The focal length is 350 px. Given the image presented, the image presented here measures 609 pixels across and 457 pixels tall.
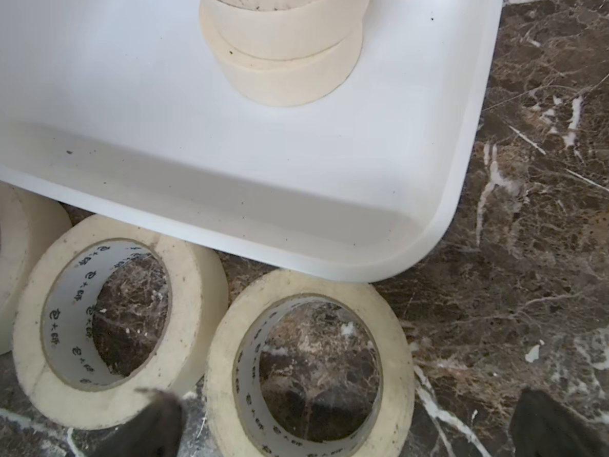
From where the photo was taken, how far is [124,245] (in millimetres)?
239

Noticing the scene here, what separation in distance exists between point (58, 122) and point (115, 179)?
80 mm

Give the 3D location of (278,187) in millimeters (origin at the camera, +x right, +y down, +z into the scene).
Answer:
(-17, -28, 252)

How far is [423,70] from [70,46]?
0.30 meters

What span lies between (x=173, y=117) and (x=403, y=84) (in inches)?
7.15

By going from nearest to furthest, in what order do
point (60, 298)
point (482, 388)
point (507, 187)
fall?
point (482, 388), point (507, 187), point (60, 298)

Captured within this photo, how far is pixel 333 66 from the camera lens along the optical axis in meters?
0.24

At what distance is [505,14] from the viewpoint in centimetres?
24.9

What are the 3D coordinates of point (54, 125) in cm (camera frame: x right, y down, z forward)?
(-20.1, -7.9, 31.0)

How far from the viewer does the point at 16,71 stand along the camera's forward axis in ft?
0.97

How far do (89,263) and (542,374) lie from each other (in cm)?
28.9

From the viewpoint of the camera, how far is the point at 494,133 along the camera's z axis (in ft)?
0.75

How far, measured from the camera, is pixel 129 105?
0.978 ft

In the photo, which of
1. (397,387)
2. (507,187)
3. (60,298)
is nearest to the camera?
(397,387)

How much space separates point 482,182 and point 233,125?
0.619ft

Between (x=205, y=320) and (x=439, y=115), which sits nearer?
(x=205, y=320)

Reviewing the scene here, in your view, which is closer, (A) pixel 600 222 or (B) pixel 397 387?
(B) pixel 397 387

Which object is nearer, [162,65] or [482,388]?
[482,388]

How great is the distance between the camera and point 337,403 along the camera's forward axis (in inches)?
8.43

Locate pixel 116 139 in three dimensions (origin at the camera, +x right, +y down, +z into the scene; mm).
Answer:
(-145, -66, 293)

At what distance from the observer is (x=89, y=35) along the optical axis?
1.059ft

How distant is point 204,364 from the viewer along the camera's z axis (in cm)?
22.0

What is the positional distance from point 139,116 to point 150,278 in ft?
0.40
